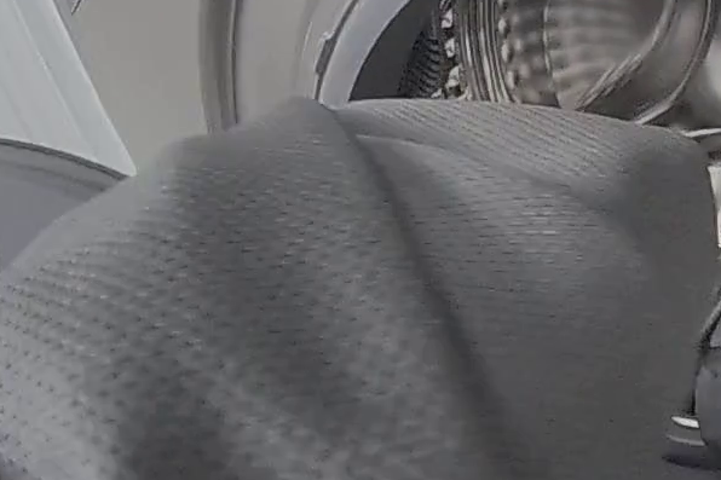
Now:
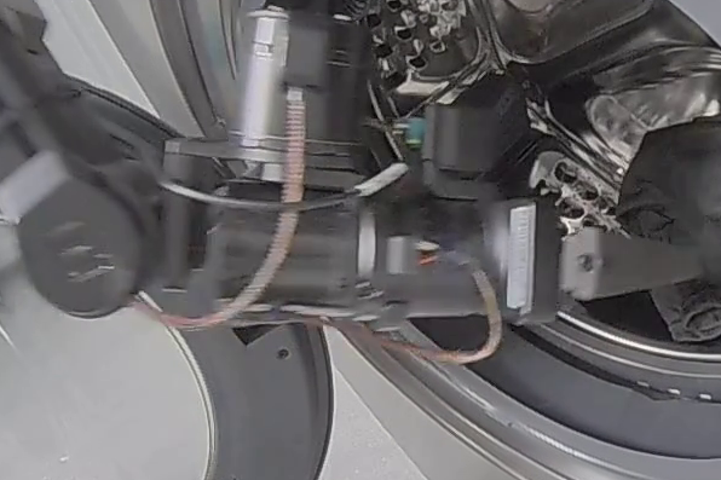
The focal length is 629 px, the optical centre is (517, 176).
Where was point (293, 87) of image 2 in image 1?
moved
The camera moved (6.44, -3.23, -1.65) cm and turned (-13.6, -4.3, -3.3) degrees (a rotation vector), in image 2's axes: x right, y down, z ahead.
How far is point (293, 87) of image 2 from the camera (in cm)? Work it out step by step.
In image 1: it moved, so can't triangulate
Estimated depth: about 22.4 cm
